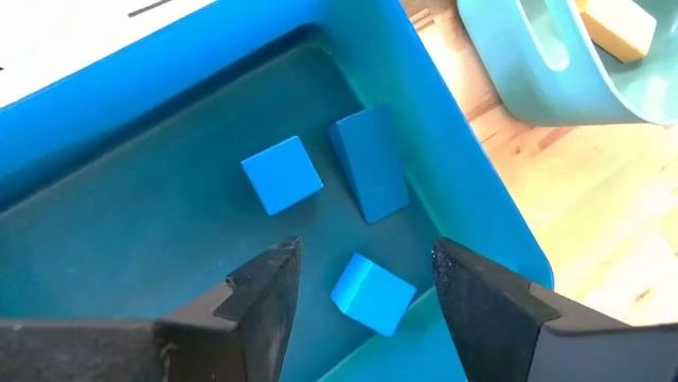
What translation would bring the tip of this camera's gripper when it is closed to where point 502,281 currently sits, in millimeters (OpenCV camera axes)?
(25, 0, -34)

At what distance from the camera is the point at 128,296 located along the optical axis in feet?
0.57

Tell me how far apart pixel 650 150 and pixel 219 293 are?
0.33 meters

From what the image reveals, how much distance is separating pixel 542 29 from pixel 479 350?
9.49 inches

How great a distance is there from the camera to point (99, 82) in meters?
0.13

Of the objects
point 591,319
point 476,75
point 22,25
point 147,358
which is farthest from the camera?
point 476,75

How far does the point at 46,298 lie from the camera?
167 mm

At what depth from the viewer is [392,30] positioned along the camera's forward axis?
0.15m

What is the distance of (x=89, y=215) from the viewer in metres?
0.17

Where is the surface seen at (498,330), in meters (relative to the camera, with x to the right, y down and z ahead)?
(0.033, 0.029, 0.072)

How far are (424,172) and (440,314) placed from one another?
8.1 cm

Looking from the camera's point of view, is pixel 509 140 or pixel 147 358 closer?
pixel 147 358

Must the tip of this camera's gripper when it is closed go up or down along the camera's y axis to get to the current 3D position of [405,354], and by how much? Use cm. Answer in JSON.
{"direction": "down", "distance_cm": 6.6}

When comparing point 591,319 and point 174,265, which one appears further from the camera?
point 174,265

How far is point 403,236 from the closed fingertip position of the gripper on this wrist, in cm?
10.6

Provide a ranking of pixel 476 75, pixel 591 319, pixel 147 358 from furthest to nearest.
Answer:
pixel 476 75 → pixel 591 319 → pixel 147 358

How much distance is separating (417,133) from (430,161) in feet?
0.06

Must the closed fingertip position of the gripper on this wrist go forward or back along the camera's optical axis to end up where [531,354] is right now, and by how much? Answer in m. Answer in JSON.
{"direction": "back", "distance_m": 0.047}

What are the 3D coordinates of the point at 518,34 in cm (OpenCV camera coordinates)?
(9.5, -8.5, 18.2)

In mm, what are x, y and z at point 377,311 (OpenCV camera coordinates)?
(19, 60, 175)

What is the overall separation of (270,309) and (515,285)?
52 millimetres

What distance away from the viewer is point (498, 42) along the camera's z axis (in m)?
0.20

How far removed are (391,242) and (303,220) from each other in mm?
56

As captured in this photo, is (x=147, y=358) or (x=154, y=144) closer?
(x=147, y=358)

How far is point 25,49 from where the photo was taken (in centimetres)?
16.7

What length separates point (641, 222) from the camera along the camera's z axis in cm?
25.9

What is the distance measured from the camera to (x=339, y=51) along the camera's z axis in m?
0.20
